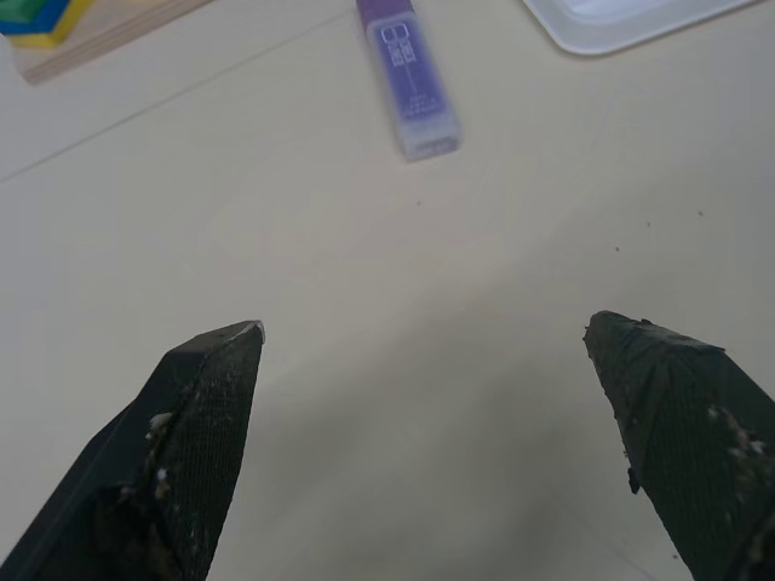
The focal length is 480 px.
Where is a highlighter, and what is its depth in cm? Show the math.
Position in the image: (409, 80)
Edge pixels: (384, 82), (433, 67)
Size in pixels = √((433 − 384)² + (82 − 67)²) = 51 px
Actual size ≈ 2.2 cm
Depth = focal length × actual size / size in pixels = 480 × 2.2 / 51 = 20.7 cm
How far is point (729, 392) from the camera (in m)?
0.07
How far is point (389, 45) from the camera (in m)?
0.22
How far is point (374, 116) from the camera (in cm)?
22.5
